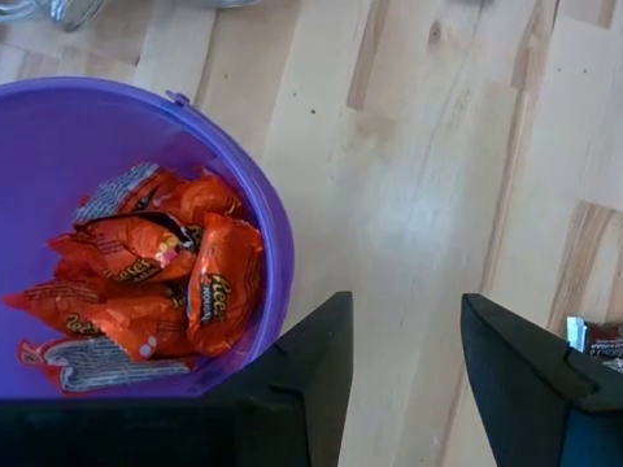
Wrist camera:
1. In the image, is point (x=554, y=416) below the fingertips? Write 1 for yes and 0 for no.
1.
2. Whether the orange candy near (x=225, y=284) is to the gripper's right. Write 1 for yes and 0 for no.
0
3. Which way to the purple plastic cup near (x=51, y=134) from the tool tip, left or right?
Left.
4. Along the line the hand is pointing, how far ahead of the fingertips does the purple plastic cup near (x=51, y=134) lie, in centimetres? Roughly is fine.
8 centimetres.
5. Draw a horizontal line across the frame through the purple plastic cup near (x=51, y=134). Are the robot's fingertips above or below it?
Below.
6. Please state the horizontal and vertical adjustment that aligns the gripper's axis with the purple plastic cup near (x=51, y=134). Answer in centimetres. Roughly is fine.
Left 14 centimetres, up 4 centimetres.
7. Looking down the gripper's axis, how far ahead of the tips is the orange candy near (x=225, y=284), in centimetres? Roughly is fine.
8 centimetres.
